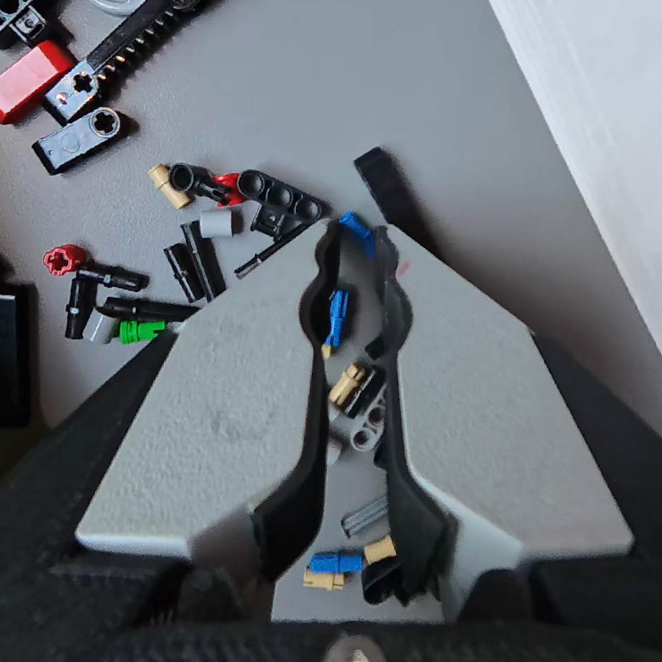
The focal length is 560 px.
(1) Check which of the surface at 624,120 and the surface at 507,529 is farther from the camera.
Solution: The surface at 624,120, it's more distant.
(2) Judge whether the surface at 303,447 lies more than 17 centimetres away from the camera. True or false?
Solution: false
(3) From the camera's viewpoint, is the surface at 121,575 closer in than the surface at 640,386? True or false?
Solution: true
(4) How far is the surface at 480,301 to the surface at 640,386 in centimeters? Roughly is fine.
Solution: ~10 centimetres
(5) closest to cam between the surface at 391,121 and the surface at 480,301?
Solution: The surface at 480,301, I think.
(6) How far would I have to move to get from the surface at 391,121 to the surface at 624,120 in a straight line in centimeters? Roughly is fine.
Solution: About 7 centimetres, straight-line.
